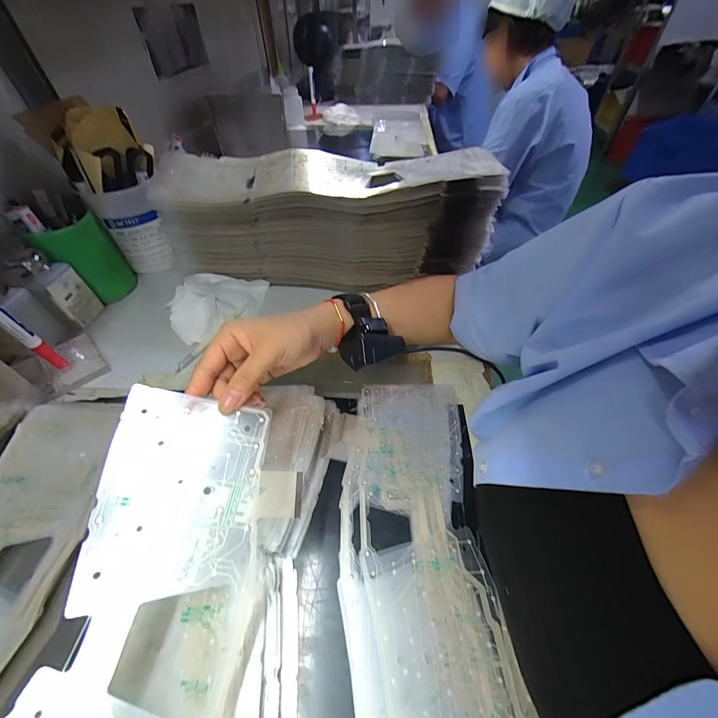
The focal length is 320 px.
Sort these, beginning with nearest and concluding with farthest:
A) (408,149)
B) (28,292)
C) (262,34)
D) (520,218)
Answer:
(28,292) → (408,149) → (520,218) → (262,34)

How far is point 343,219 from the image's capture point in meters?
0.415

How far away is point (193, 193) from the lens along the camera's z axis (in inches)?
16.18

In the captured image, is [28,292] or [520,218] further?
[520,218]

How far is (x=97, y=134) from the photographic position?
0.410 metres

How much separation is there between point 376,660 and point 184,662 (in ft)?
0.425

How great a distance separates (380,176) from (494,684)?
0.518 meters

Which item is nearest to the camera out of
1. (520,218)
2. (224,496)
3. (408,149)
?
(224,496)

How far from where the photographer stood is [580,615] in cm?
18.9

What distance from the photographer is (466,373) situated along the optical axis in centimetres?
40.0

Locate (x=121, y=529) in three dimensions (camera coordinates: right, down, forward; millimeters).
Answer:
(-150, 108, 200)

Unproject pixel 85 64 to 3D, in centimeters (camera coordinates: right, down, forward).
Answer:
(-54.2, -58.5, 62.9)

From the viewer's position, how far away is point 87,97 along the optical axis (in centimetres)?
67.2

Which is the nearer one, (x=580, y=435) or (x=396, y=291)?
(x=580, y=435)

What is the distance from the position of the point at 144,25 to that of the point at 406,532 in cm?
102.1

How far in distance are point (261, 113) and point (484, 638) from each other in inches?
36.21

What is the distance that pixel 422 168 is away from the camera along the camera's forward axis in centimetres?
42.0

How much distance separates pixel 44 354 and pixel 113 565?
323 mm

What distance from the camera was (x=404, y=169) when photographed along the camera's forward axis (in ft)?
1.397

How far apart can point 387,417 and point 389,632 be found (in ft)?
0.600

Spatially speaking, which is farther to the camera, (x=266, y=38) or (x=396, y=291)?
(x=266, y=38)

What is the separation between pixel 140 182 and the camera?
454 mm

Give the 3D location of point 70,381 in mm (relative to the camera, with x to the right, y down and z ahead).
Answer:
(-360, 29, 395)
